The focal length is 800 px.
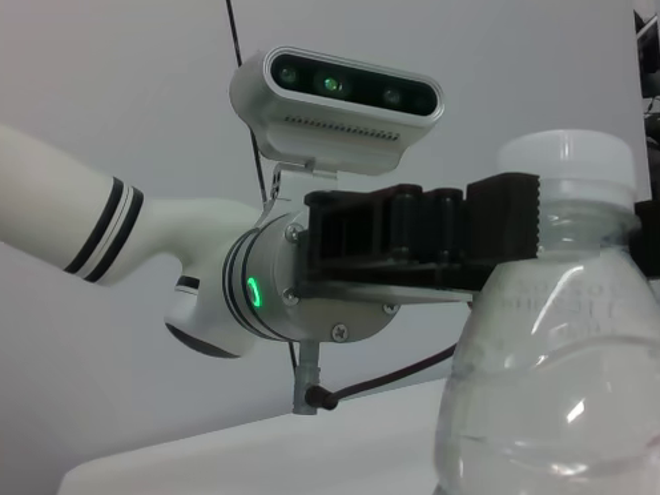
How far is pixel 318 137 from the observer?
344 millimetres

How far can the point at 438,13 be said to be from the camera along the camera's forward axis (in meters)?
0.781

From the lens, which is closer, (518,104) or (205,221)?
(205,221)

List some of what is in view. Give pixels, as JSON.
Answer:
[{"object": "bottle", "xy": [571, 409]}]

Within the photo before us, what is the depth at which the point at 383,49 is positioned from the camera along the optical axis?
2.558ft

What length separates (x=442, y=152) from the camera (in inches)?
31.77

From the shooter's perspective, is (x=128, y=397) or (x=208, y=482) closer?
(x=208, y=482)

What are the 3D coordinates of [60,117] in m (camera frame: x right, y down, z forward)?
(-0.245, -0.118, 0.743)

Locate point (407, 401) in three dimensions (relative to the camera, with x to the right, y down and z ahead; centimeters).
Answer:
(7.6, 15.0, 78.9)

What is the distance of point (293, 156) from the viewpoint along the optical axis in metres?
0.358

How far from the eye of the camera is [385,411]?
0.771 meters

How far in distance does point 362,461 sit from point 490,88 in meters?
0.384

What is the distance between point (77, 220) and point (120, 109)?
340 millimetres

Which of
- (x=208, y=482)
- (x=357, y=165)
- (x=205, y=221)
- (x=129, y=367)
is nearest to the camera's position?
(x=357, y=165)

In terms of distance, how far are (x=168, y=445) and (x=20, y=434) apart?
136 mm

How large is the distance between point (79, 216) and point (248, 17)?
38.0cm

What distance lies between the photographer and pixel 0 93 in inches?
28.74

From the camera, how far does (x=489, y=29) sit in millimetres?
792
